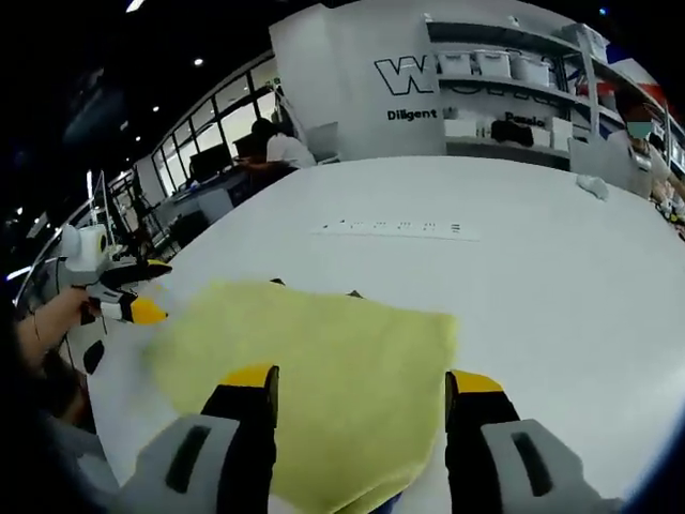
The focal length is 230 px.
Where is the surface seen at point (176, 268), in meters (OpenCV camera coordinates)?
(-0.455, -0.002, 0.440)

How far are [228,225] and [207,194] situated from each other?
175.1 centimetres

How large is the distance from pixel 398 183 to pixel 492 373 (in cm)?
49.8

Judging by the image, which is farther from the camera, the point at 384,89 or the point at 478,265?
the point at 384,89

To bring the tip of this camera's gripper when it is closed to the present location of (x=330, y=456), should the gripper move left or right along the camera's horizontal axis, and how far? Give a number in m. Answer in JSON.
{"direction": "left", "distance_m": 0.030}

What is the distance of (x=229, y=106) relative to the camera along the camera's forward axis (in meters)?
2.733

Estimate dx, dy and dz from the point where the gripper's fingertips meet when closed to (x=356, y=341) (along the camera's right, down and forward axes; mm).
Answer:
(-10, 11, 73)

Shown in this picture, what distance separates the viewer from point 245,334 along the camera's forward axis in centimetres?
23.0

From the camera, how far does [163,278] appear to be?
0.415 m

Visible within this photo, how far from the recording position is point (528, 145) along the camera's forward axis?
1.204 meters

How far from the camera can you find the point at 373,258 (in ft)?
1.001

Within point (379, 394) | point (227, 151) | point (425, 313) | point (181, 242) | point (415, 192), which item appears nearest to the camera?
point (379, 394)

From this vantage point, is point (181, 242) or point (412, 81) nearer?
point (412, 81)

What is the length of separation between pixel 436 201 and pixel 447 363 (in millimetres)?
343

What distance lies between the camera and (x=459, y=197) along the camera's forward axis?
41.9cm

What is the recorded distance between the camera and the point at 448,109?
1543 millimetres

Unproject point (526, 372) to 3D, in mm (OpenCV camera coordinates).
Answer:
(145, 88, 136)

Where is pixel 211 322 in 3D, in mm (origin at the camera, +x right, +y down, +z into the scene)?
(-192, 72, 251)

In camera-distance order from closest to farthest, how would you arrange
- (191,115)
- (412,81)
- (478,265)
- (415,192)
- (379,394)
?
(379,394) → (478,265) → (415,192) → (412,81) → (191,115)

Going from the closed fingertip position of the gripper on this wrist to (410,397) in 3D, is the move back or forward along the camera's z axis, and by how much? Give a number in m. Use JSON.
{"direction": "forward", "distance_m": 0.020}

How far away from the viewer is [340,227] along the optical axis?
1.307 ft

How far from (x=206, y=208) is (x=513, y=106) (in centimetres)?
335.3

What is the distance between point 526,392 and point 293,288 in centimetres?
28.0

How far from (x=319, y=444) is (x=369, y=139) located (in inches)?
103.46

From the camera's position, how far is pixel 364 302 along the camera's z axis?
0.772 feet

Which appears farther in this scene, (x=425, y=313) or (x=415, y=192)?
(x=415, y=192)

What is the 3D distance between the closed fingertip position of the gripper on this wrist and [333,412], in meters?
0.068
